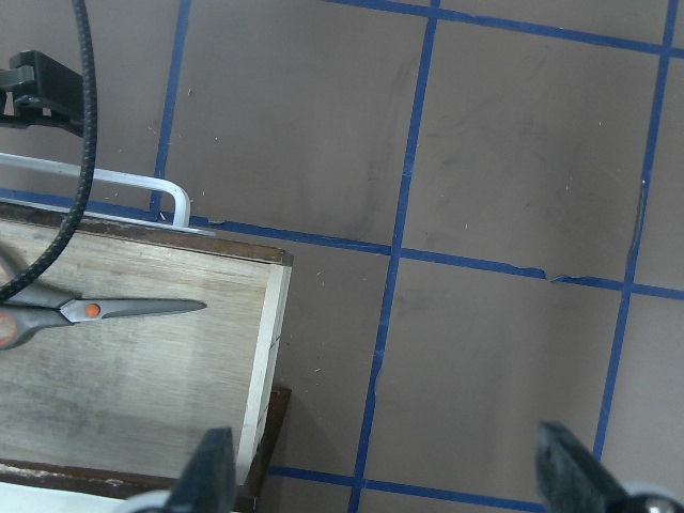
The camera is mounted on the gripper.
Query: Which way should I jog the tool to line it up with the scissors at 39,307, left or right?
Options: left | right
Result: left
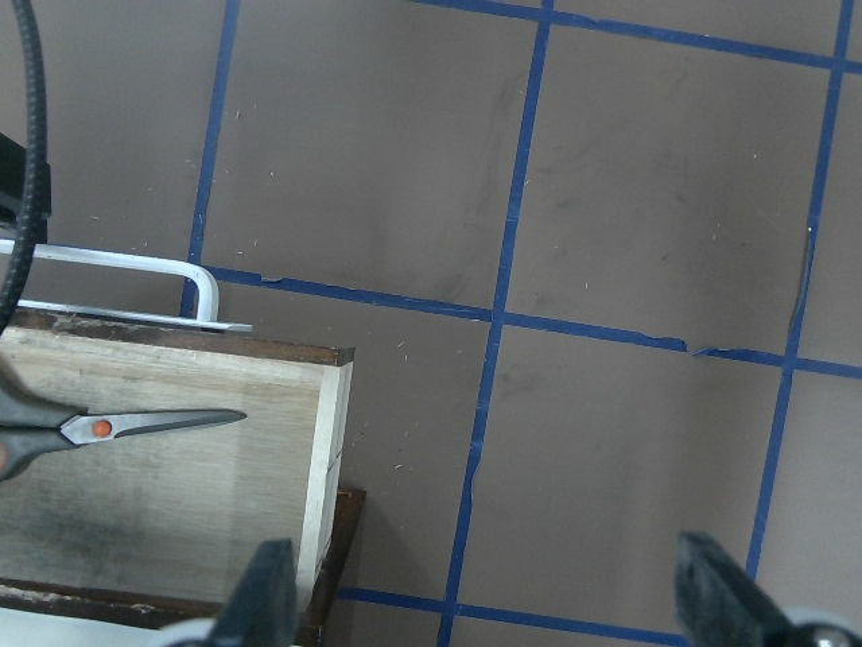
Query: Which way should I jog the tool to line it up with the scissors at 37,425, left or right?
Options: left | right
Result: left
